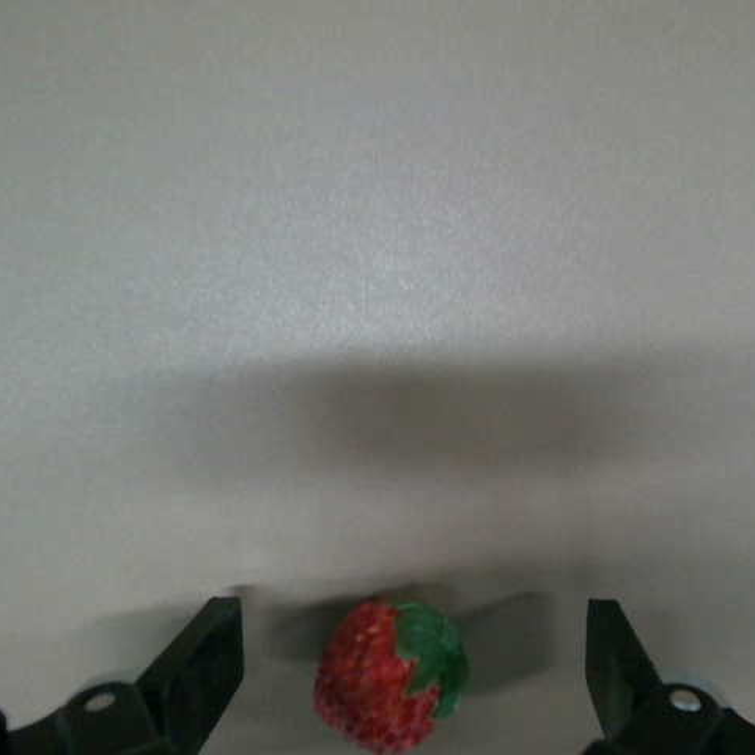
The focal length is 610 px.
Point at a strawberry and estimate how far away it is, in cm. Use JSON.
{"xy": [389, 694], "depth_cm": 13.1}
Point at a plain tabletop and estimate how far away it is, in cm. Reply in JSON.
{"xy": [449, 238], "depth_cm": 14.5}
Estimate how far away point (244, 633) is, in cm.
14.8
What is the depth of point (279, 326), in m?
0.145
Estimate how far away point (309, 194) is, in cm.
14.3
